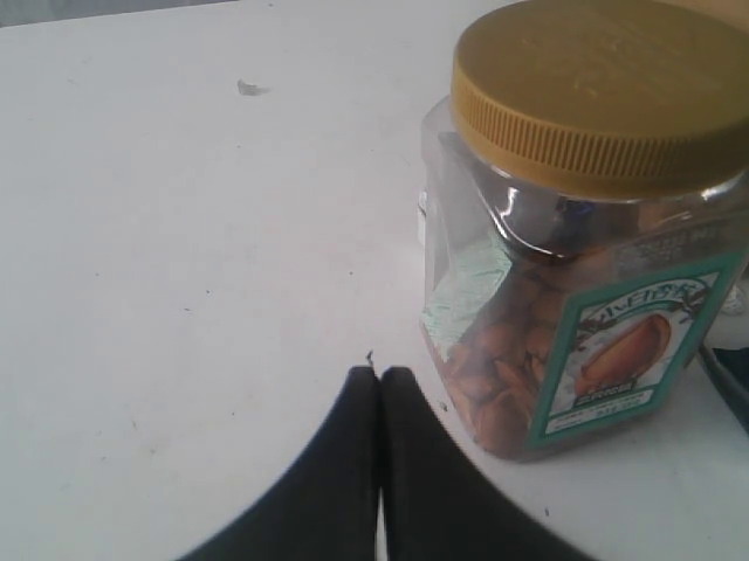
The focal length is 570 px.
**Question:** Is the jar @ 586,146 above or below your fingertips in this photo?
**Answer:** above

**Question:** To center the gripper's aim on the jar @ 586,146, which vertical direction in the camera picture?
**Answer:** up

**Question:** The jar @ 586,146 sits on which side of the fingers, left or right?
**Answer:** right

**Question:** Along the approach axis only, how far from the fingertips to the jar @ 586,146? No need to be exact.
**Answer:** approximately 4 cm

